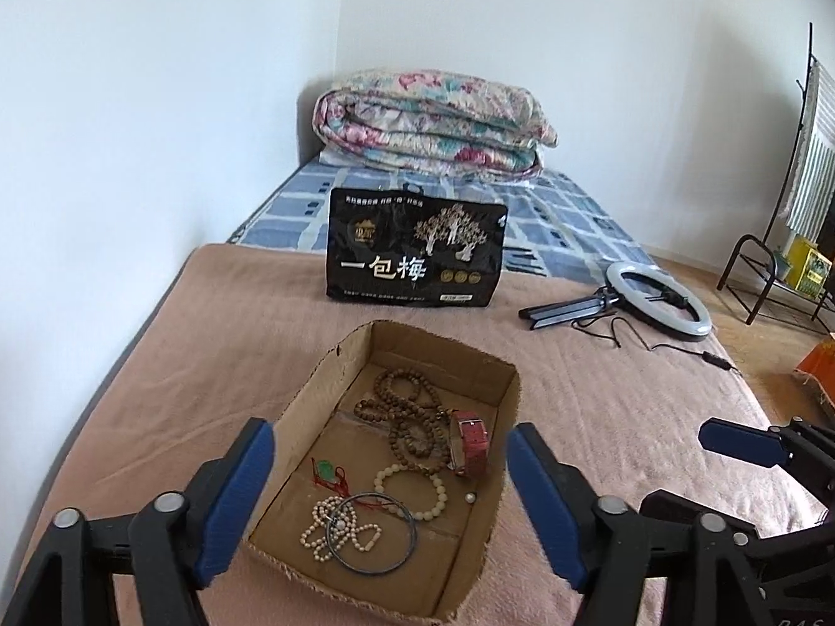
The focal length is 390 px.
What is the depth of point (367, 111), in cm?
98.6
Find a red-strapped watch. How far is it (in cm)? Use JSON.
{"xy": [469, 443], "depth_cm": 28.9}
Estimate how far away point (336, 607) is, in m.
0.226
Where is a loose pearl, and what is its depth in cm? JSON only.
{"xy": [469, 498], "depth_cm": 30.3}
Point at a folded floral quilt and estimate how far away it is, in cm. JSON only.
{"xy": [429, 119], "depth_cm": 100.9}
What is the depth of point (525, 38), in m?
1.160
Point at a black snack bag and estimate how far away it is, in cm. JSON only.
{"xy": [417, 253], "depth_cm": 49.5}
